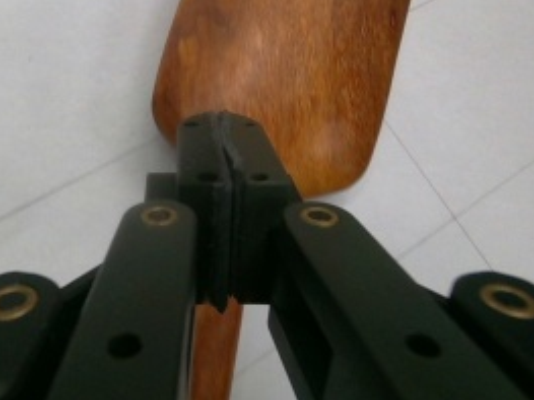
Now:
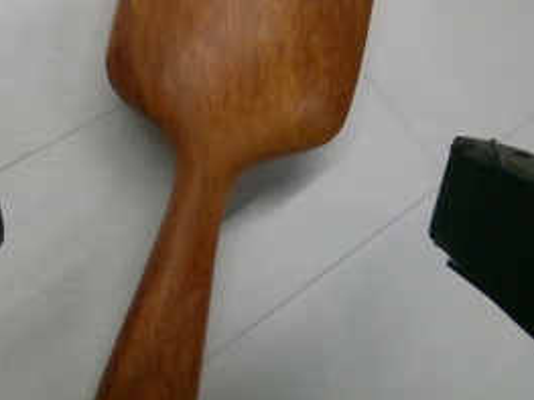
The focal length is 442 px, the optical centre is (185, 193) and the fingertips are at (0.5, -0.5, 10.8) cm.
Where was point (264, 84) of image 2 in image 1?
[299, 134]
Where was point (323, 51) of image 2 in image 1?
[352, 105]
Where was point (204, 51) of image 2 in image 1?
[245, 101]
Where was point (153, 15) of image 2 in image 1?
[199, 64]
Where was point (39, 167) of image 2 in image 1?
[82, 194]
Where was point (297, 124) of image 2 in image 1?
[325, 172]
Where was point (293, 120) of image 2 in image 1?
[322, 168]
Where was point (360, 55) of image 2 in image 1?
[383, 109]
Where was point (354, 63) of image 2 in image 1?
[377, 117]
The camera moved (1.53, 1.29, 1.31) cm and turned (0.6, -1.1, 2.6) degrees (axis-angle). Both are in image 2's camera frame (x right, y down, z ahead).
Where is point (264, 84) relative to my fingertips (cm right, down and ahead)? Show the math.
In image 1: (299, 134)
Lens distortion: small
Corrected for the turn = (299, 134) rotated by (-0.6, 1.1, -2.6) degrees = (305, 133)
Shift in y = 133 − 84 = 49 px
Pixels from centre = 133 − 193 = -60 px
Depth = (focal length × move down − pixels from centre × move ahead) ÷ shift = (442 × 1.29 − (-60) × 1.31) ÷ 49 = (570.18 − (-78.6)) ÷ 49 = 648.78 ÷ 49 = 13.2 cm
Right of the camera = (x − centre x) × depth ÷ focal length = (264 − 185) × 13.2 ÷ 442 = 2.4 cm
Down from the camera = (y − centre y) × depth ÷ focal length = (84 − 193) × 13.2 ÷ 442 = -3.3 cm
Offset = (right, down, depth) − fingertips = (2.4, -3.3, 13.2) − (0.5, -0.5, 10.8) = (1.9, -2.8, 2.4) cm
Between the fingers? no
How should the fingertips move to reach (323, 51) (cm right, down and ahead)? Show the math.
In image 1: (352, 105)
Lens distortion: small
Corrected for the turn = (352, 105) rotated by (-0.6, 1.1, -2.6) degrees = (357, 101)
Shift in y = 101 − 51 = 50 px
Pixels from centre = 101 − 193 = -92 px
Depth = (focal length × move down − pixels from centre × move ahead) ÷ shift = (442 × 1.29 − (-92) × 1.31) ÷ 50 = (570.18 − (-120.52)) ÷ 50 = 690.7 ÷ 50 = 13.8 cm
Right of the camera = (x − centre x) × depth ÷ focal length = (323 − 185) × 13.8 ÷ 442 = 4.3 cm
Down from the camera = (y − centre y) × depth ÷ focal length = (51 − 193) × 13.8 ÷ 442 = -4.4 cm
Offset = (right, down, depth) − fingertips = (4.3, -4.4, 13.8) − (0.5, -0.5, 10.8) = (3.8, -3.9, 3.0) cm
Between the fingers? no
